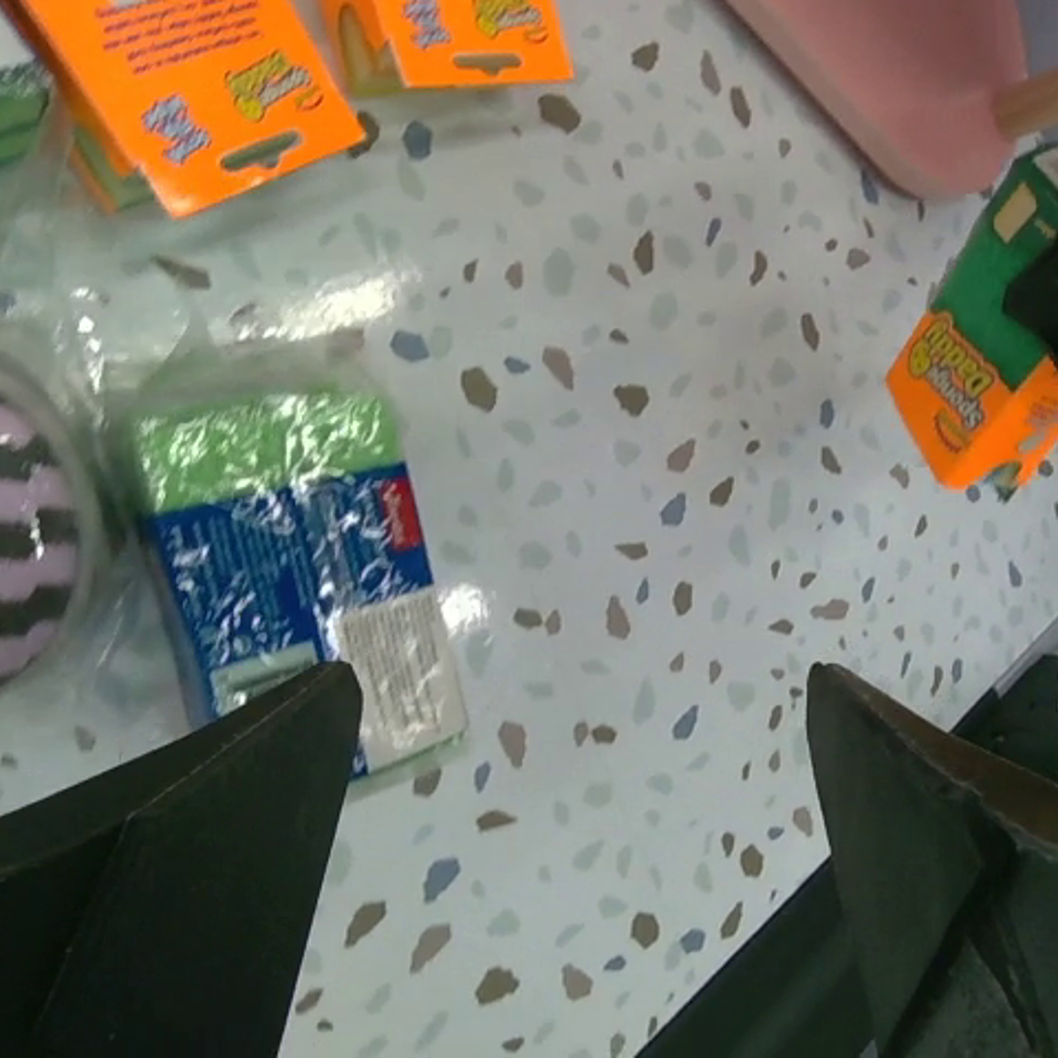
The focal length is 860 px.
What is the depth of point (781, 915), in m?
0.452
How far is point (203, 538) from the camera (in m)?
0.232
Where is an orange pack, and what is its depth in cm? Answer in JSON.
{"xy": [395, 45], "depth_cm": 27.9}
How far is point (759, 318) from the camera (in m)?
0.443
